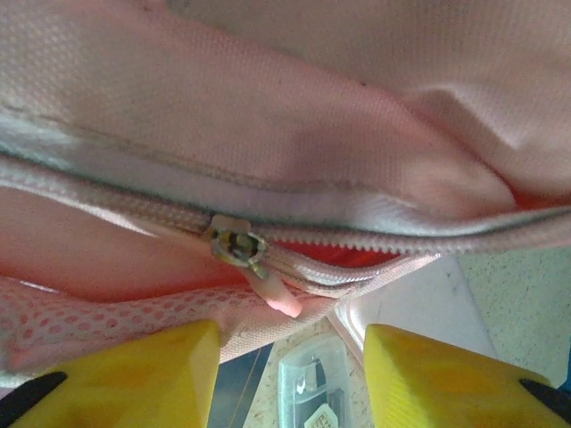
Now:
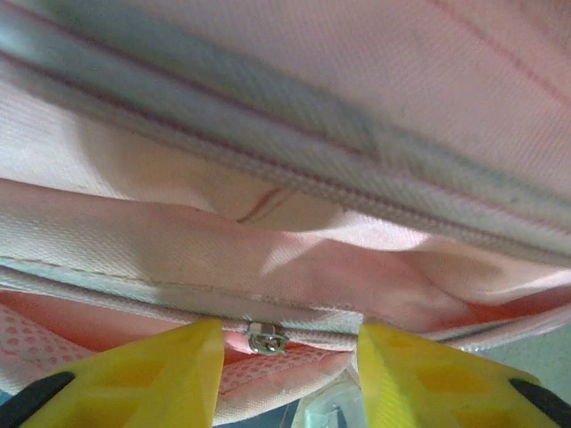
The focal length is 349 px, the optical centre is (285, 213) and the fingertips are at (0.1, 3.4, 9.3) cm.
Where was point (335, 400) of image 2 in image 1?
[314, 352]
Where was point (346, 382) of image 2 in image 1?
[327, 332]
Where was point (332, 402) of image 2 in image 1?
[310, 354]
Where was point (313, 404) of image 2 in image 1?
[289, 355]
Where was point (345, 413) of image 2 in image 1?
[325, 366]
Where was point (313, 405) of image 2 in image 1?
[289, 357]
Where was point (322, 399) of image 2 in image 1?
[299, 351]
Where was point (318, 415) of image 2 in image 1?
[294, 367]
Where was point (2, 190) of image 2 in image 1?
out of view
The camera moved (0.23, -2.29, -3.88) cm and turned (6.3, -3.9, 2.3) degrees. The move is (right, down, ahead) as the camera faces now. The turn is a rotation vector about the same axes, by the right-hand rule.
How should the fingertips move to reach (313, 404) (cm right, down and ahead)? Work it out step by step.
In image 1: (289, 355)
Lens distortion: small
Corrected for the turn = (289, 355) rotated by (-6.3, 3.9, -2.3) degrees = (321, 402)
Shift in x = 321 - 313 = 8 px, too small to triangulate
Depth by eye ≈ 21.8 cm
Right of the camera ≈ 1.8 cm
Down from the camera ≈ 12.1 cm
Offset = (right, down, depth) - fingertips = (1.8, 12.1, 21.8) - (0.1, 3.4, 9.3) = (1.7, 8.7, 12.5) cm
Would the fingertips close on that exact spot? no
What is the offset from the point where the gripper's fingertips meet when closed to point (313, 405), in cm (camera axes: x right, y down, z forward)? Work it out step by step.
In image 1: (289, 357)
Lens distortion: small
Corrected for the turn = (289, 357) rotated by (-6.3, 3.9, -2.3) degrees = (321, 404)
Shift in x = 321 - 313 = 8 px, too small to triangulate
Depth by eye ≈ 21.8 cm
Right of the camera = (x - centre x) · depth / focal length = (313 - 285) · 21.8 / 349 = 1.7 cm
Down from the camera = (y - centre y) · depth / focal length = (405 - 213) · 21.8 / 349 = 12.0 cm
Offset = (right, down, depth) - fingertips = (1.7, 12.0, 21.8) - (0.1, 3.4, 9.3) = (1.6, 8.6, 12.5) cm
Would the fingertips close on that exact spot? no
